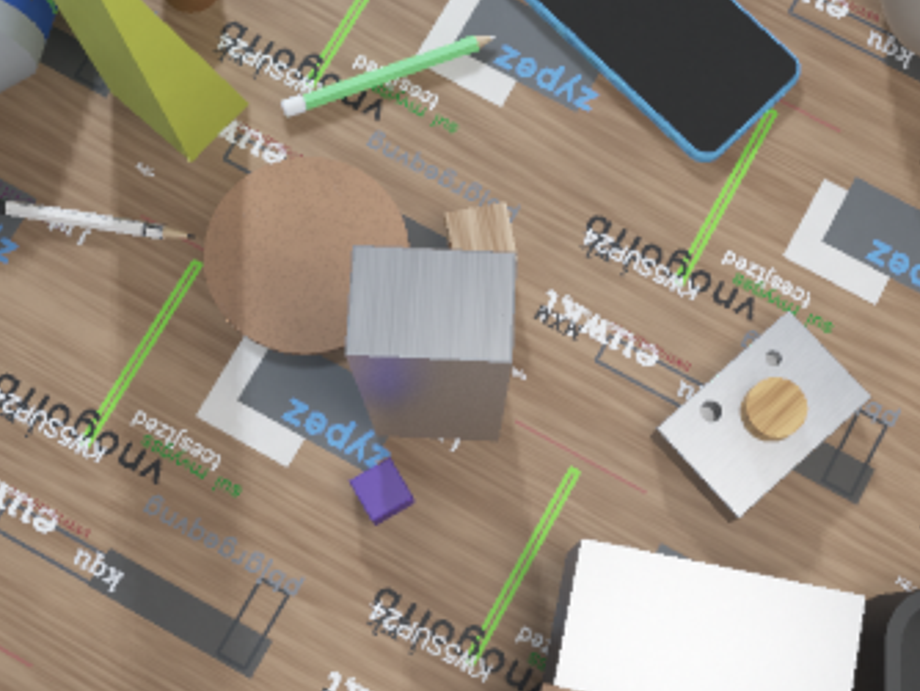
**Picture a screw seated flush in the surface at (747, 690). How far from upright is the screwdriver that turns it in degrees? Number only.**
0

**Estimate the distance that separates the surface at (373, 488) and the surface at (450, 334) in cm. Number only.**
14.7

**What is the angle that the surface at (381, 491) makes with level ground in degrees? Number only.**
1

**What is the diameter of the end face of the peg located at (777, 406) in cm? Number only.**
2.7

